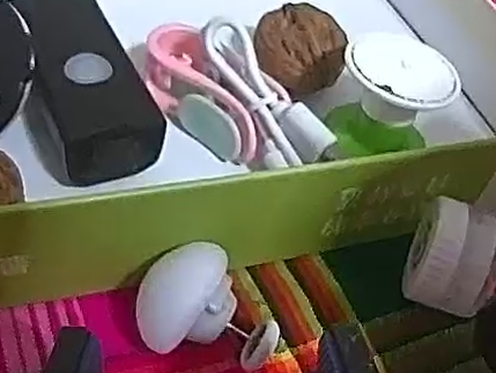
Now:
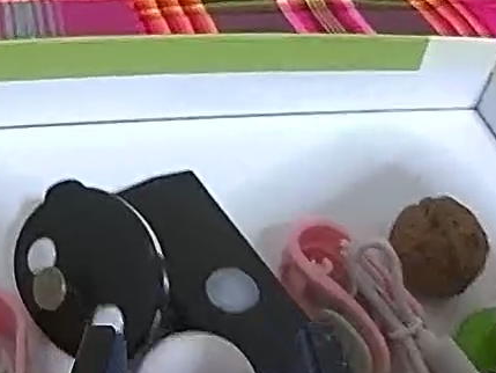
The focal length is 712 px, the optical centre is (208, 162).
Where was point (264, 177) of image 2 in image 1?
[143, 2]
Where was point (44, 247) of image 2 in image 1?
out of view
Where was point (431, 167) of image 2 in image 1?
out of view
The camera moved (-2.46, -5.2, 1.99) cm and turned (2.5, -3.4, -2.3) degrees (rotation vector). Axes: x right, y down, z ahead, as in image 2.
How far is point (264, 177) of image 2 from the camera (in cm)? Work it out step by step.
Match in image 1: (143, 2)
Lens distortion: small
Corrected for the turn = (143, 2) rotated by (-2.5, 3.4, 2.3) degrees = (192, 33)
Shift in y = 33 - 177 = -144 px
Pixels from centre = 33 - 162 = -129 px
Depth = (focal length * move down - pixels from centre * move ahead) / shift = (712 * (-5.2) - (-129) * 1.99) / (-144) = (-3702.4 - (-256.71)) / (-144) = -3445.69 / (-144) = 23.9 cm
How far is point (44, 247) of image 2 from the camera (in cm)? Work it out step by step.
Match in image 1: out of view, so can't triangulate
Depth: about 17.8 cm
